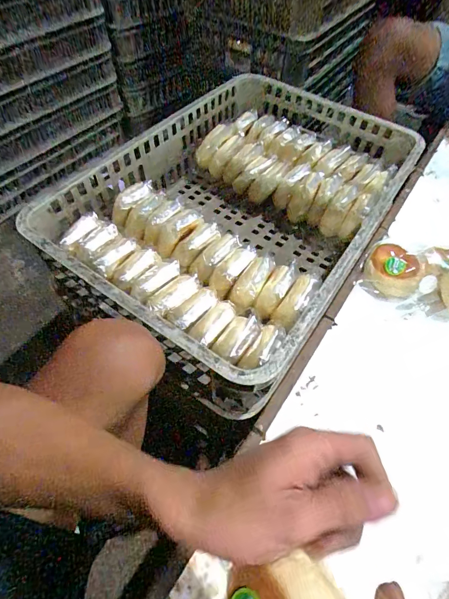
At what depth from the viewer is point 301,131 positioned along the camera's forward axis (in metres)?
0.725

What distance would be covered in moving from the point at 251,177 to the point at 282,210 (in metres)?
0.093

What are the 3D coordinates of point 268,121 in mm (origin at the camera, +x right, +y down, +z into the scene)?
(100, -405, 755)

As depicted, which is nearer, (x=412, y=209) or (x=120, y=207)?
(x=120, y=207)

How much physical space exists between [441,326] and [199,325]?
395 mm

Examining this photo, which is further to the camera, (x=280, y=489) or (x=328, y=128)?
(x=328, y=128)

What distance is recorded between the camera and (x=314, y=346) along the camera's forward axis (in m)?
0.516

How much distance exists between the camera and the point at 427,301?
0.546 m

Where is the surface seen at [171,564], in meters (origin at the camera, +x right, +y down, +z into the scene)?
(-0.058, 0.289, 0.372)

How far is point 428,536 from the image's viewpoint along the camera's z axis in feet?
1.304

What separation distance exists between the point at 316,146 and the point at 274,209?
168mm

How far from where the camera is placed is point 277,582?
0.609 feet

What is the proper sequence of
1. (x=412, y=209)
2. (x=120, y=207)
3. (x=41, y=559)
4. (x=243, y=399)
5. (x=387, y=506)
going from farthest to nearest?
(x=412, y=209) → (x=120, y=207) → (x=243, y=399) → (x=41, y=559) → (x=387, y=506)

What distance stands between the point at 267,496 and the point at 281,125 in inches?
29.74

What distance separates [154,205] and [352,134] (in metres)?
0.438

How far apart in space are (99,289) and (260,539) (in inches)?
12.80

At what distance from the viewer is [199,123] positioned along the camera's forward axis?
0.704 metres

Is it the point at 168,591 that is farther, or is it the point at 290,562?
the point at 168,591

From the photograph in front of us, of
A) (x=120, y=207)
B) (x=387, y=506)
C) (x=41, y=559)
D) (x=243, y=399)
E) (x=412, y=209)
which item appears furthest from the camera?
(x=412, y=209)

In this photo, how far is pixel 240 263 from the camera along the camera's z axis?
19.87 inches

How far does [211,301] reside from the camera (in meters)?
0.469

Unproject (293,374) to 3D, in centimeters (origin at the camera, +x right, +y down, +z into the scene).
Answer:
(9.9, 10.8, 48.4)

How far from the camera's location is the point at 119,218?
22.53 inches
